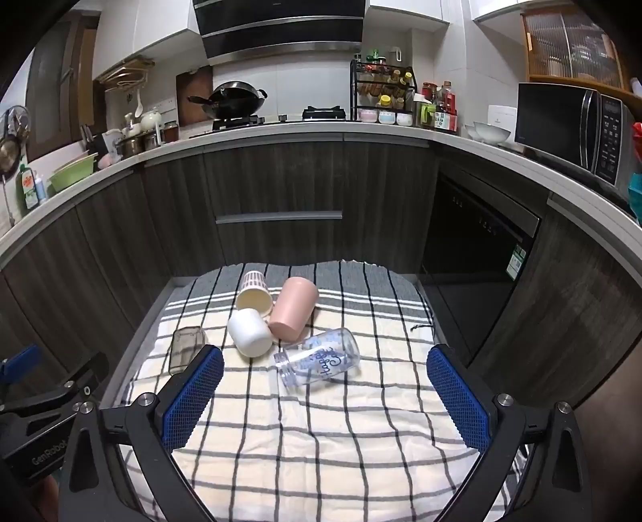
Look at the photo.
### A list sorted from nearest to farthest from the camera puts the pink cup @ 295,303 before the dishwasher. Is that order wrong or correct?
correct

### With one ping from a sonar on the camera, would it pick up the echo off the dishwasher after the one off the pink cup @ 295,303?
yes

### To push the white cup @ 250,334 closer to the dishwasher, which way in the camera image should the gripper shove it, right or left?
right

### Rotate the picture so its right edge becomes the top. Is the dishwasher now above or below the white cup @ 250,334?
above

